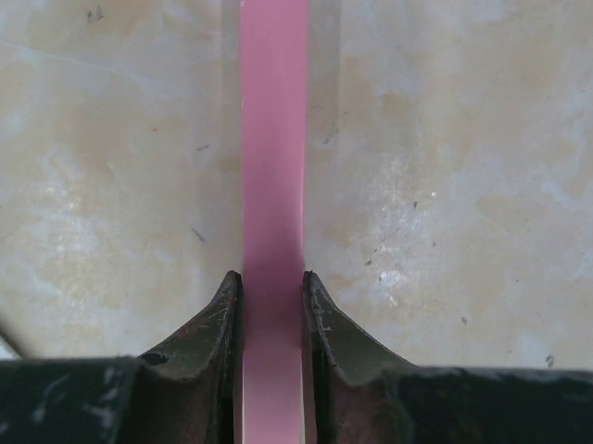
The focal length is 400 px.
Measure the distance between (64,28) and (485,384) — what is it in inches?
6.26

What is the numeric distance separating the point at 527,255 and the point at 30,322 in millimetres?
200

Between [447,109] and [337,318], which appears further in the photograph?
[447,109]

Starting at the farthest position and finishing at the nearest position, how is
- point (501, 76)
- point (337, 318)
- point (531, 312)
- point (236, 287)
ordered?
point (531, 312) > point (501, 76) > point (236, 287) > point (337, 318)

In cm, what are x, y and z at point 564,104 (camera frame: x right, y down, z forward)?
(9.9, -4.4, 14.9)

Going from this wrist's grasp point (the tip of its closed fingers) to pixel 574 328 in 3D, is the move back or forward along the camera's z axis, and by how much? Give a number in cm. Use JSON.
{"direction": "forward", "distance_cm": 2.1}

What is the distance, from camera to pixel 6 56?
5.27 inches

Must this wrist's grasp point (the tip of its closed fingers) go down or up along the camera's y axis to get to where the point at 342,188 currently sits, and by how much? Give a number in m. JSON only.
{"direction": "up", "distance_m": 0.034}

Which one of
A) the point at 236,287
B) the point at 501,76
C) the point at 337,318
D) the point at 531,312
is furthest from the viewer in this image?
the point at 531,312

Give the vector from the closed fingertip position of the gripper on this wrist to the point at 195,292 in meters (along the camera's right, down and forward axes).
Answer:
(-0.033, 0.006, 0.007)

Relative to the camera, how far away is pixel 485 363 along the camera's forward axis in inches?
6.72

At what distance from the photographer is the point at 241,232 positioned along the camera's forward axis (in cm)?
15.2

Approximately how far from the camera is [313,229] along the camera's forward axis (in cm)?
15.4

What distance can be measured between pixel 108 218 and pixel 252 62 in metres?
0.079

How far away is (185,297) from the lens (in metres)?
0.156

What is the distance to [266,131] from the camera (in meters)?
0.124

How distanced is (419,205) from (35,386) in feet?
0.465

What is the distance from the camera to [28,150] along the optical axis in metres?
0.141

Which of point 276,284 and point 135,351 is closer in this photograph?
point 276,284

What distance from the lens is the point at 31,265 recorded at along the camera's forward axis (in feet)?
0.491

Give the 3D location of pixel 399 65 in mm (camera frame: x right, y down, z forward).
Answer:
(37, -56, 143)

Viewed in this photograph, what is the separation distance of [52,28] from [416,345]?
0.591 feet

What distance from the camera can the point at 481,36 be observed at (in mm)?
142

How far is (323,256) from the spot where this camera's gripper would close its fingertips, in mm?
21

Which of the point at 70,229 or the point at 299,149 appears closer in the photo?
the point at 299,149

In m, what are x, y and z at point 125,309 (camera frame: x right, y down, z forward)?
(-0.067, 0.034, 0.156)

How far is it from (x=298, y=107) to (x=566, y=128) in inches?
4.11
